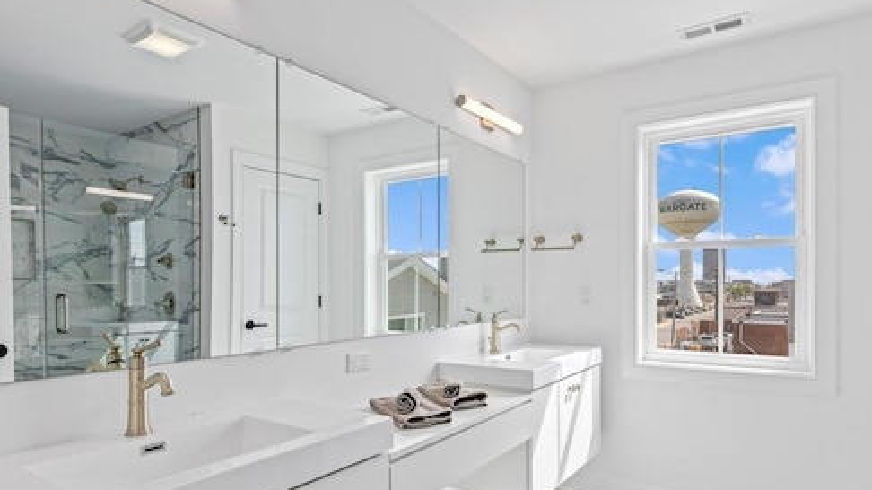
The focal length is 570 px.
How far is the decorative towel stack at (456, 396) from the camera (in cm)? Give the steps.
Endpoints: (419, 386), (485, 404)
True size ~ 27.8 cm
Size in the image = sqrt((485 - 419)**2 + (404 - 386)**2) = 68 px
Depth = focal length * true size / size in the image = 570 * 27.8 / 68 = 233.0 cm
